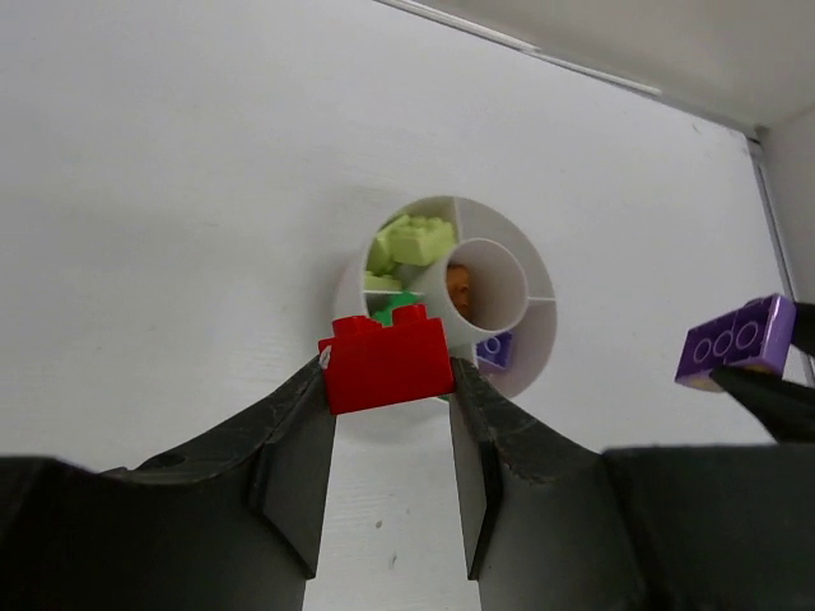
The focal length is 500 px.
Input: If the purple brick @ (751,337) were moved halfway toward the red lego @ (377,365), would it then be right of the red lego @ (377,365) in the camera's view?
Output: yes
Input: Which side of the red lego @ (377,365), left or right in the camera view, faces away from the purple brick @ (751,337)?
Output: left
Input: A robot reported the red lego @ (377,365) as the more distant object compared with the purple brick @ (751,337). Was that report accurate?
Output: no
